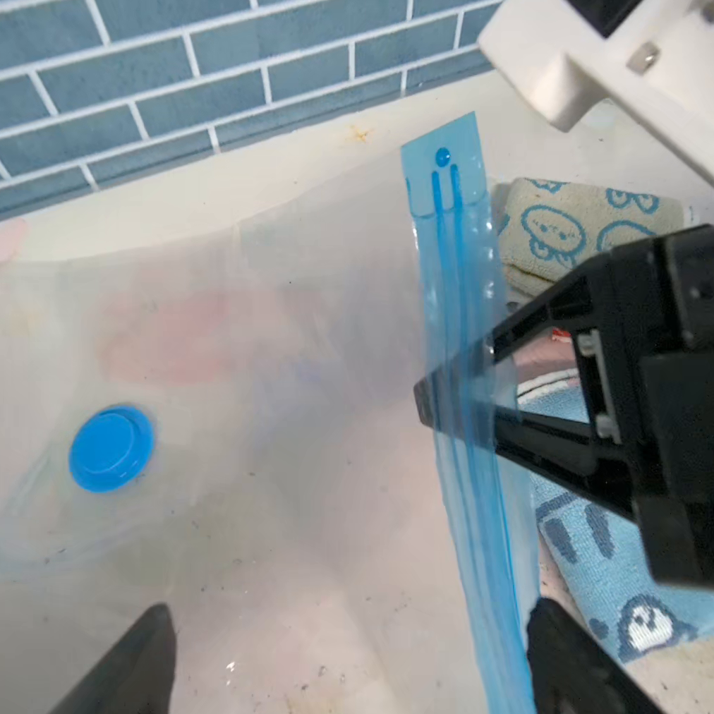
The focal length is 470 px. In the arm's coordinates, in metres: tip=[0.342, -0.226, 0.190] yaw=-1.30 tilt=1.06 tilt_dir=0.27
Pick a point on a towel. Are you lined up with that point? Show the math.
Towel: pixel (561, 221)
Where the gripper would land if lowered vertically: (350, 650)
Error right in the picture ≈ 0.154 m
Error up in the picture ≈ 0.247 m
Picture right, in the arm's axes = (cos(yaw), sin(yaw)) = (cos(-1.30), sin(-1.30)) = (0.267, -0.964)
Picture up, in the arm's axes = (-sin(yaw), cos(yaw)) = (0.964, 0.267)
Move = error right × picture right + error up × picture up = 0.154 × (0.267, -0.964) + 0.247 × (0.964, 0.267) = (0.279, -0.083) m
Goal = tip + move = (0.342, -0.226) + (0.279, -0.083) = (0.621, -0.309) m
Length of the move = √(0.279² + (-0.083)²) = 0.291 m
Lined up (within 0.02 m)? 0.291 ≥ 0.02, so no
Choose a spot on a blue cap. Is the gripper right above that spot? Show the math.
Blue cap: pixel (114, 439)
Where the gripper would land if lowered vertically: (350, 650)
Error right in the picture ≈ -0.141 m
Error up in the picture ≈ 0.099 m
Picture right, in the arm's axes = (cos(yaw), sin(yaw)) = (cos(-1.30), sin(-1.30)) = (0.267, -0.964)
Picture up, in the arm's axes = (-sin(yaw), cos(yaw)) = (0.964, 0.267)
Move = error right × picture right + error up × picture up = -0.141 × (0.267, -0.964) + 0.099 × (0.964, 0.267) = (0.058, 0.162) m
Goal = tip + move = (0.342, -0.226) + (0.058, 0.162) = (0.400, -0.064) m
Length of the move = √(0.058² + 0.162²) = 0.172 m
Lined up (within 0.02 m)? 0.172 ≥ 0.02, so no
